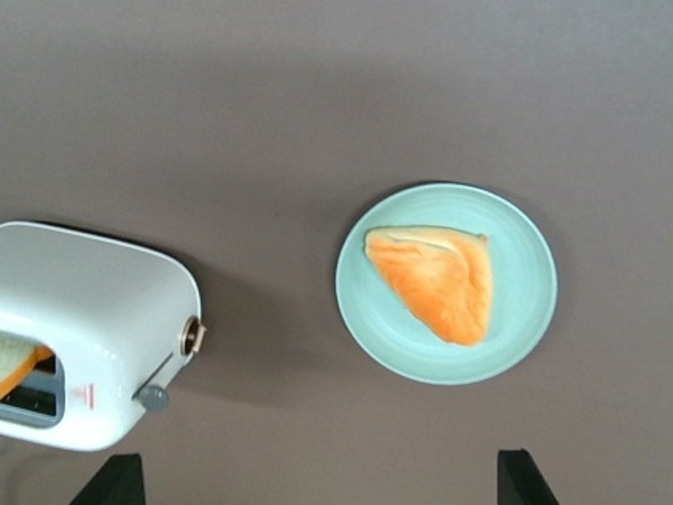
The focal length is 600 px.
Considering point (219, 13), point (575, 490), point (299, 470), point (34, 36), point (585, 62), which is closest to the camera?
point (585, 62)

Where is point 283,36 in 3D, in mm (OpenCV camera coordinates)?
(-45, -186, 513)

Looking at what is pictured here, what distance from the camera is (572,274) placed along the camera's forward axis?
21.27 inches

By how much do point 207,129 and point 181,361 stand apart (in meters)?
0.22

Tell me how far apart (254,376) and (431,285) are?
23.2cm

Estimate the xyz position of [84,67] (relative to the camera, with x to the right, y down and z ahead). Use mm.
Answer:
(-230, -170, 554)

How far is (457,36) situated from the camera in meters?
0.49

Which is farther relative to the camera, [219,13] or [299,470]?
[299,470]

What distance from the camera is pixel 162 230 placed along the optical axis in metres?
0.60

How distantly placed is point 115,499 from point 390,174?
440mm

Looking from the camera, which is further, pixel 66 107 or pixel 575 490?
pixel 575 490

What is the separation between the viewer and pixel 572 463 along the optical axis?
61.0cm

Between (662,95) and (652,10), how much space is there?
68 millimetres

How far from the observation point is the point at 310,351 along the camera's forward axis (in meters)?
0.62

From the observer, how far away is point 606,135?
493mm

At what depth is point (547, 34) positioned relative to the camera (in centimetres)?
47.5

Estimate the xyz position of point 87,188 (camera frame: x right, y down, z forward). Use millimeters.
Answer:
(-244, -63, 597)

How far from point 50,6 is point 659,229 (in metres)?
0.58

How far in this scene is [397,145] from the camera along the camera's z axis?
1.732ft

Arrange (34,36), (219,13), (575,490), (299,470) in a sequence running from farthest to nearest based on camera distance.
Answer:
(299,470) > (575,490) > (34,36) > (219,13)

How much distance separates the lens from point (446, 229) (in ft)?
1.76

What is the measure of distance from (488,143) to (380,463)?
14.29 inches

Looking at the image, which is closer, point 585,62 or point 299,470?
point 585,62
